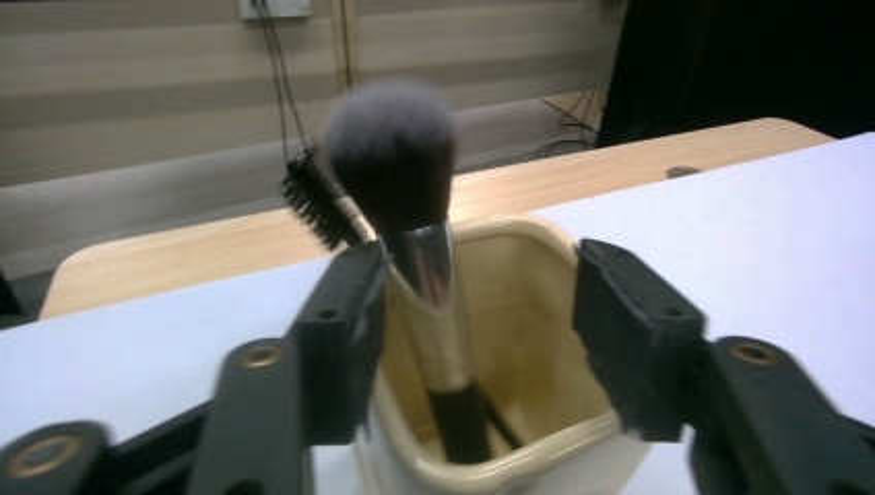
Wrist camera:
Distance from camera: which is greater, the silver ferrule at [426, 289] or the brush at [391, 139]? the silver ferrule
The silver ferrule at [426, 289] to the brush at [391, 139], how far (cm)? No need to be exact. Roughly 4 cm.
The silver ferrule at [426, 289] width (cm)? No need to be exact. Just about 2 cm.
